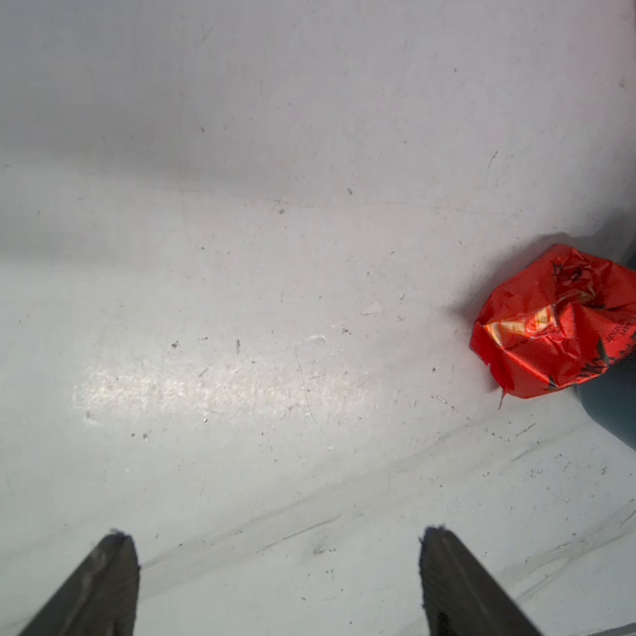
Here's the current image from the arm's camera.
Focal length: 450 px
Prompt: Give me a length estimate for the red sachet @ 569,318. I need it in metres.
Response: Around 0.073 m

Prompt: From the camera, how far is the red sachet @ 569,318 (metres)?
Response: Around 0.191 m

